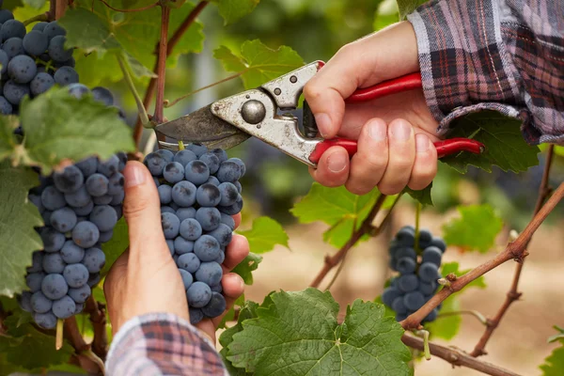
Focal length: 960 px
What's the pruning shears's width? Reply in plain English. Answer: The breadth of the pruning shears is about 5.6 centimeters.
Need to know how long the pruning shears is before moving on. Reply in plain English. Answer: The length of the pruning shears is about 22.9 centimeters.
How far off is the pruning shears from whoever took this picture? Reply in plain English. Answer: From where the picture was taken, the pruning shears is about 67.9 centimeters away.
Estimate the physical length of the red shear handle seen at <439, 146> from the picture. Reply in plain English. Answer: The span of the red shear handle seen at <439, 146> along its longest direction is 11.9 centimeters.
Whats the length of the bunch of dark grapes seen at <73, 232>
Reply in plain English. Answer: The object referred to as the bunch of dark grapes seen at <73, 232> is roughly 13.9 centimeters long.
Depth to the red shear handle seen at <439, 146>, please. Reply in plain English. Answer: Relative to the camera, the red shear handle seen at <439, 146> sits at a depth of 67.9 centimeters.
